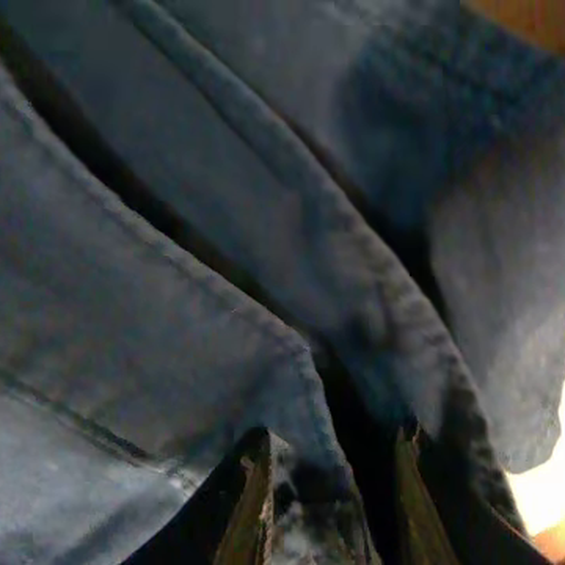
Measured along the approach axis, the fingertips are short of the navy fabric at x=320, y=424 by 1.8 centimeters.
